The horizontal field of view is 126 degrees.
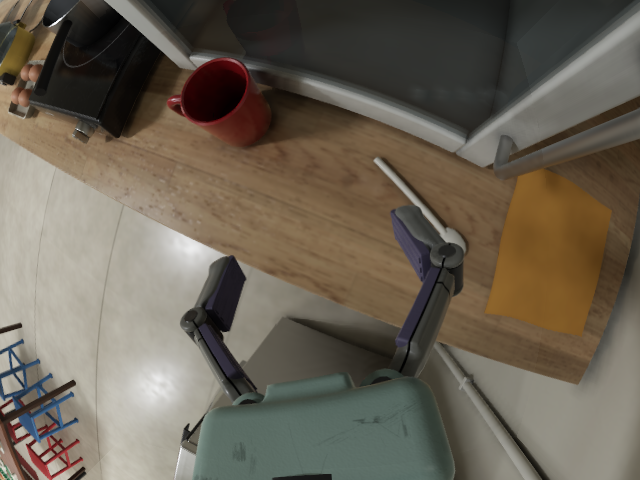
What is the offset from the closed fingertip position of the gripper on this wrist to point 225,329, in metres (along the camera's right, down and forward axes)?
(-0.036, 0.031, -0.018)

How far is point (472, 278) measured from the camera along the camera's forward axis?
311mm

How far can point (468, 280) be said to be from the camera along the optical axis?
0.312 meters

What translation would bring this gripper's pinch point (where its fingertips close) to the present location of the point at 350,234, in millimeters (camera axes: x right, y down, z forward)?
(37, -12, 194)

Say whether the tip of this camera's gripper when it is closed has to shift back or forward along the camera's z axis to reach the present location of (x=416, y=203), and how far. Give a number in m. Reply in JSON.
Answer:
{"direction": "forward", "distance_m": 0.178}

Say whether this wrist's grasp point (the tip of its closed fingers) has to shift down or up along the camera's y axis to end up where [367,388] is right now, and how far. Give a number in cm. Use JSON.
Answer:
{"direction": "down", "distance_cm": 2.5}

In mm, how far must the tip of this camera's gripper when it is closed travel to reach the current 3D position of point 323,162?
215

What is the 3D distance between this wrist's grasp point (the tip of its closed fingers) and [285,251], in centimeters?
20.5

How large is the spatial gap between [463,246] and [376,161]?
13.8 cm

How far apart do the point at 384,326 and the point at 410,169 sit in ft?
3.242

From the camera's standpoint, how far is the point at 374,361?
107.8 cm

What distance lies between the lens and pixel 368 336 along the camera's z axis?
118.6cm

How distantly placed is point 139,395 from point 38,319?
1121 millimetres

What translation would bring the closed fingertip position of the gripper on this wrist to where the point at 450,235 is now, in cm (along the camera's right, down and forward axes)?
(14.9, -1.1, 17.6)

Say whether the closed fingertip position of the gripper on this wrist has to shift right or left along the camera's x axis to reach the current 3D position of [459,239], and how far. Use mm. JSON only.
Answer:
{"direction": "right", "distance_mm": 161}

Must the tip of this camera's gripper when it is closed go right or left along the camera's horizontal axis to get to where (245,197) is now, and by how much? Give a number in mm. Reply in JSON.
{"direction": "left", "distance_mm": 85}

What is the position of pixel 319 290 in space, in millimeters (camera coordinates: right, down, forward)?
(-1, 58, 329)

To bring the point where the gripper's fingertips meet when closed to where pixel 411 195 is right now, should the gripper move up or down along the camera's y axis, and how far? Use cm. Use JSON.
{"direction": "up", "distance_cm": 5.5}

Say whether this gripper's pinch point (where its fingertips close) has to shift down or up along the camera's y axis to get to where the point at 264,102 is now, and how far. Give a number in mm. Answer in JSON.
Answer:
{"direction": "up", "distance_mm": 156}

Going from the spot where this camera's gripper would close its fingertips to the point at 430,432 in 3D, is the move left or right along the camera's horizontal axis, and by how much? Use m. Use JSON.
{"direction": "right", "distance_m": 0.022}
